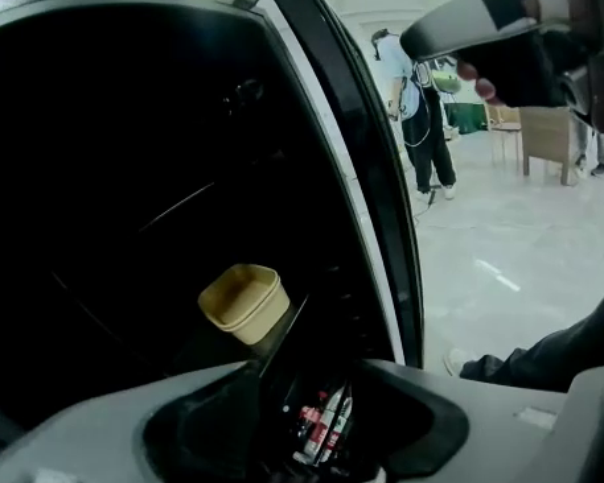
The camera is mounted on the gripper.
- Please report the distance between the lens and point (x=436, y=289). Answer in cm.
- 90.0 cm from the camera.
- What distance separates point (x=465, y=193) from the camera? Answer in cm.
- 149.9 cm from the camera.
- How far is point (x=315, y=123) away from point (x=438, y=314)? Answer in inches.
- About 37.9 in, straight-line.
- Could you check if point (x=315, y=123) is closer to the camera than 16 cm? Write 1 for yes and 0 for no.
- 0
